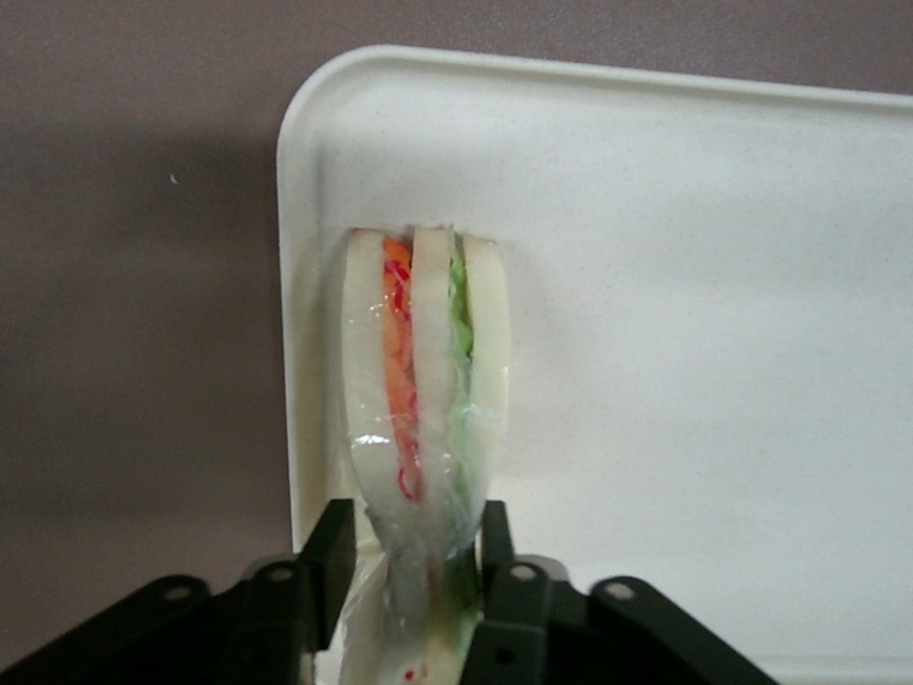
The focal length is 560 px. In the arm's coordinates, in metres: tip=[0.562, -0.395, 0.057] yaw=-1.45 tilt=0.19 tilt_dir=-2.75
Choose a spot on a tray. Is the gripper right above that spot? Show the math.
Tray: pixel (685, 284)
Going straight down, the gripper lands at: (419, 527)
Error right in the picture ≈ 0.097 m
Error up in the picture ≈ 0.059 m
Picture right, in the arm's axes = (cos(yaw), sin(yaw)) = (cos(-1.45), sin(-1.45)) = (0.121, -0.993)
Picture up, in the arm's axes = (-sin(yaw), cos(yaw)) = (0.993, 0.121)
Move = error right * picture right + error up * picture up = 0.097 * (0.121, -0.993) + 0.059 * (0.993, 0.121) = (0.070, -0.089) m
New position = tip + move = (0.562, -0.395) + (0.070, -0.089) = (0.632, -0.484) m
Length of the move = sqrt(0.070^2 + (-0.089)^2) = 0.113 m
Lined up (within 0.02 m)? 0.113 >= 0.02, so no
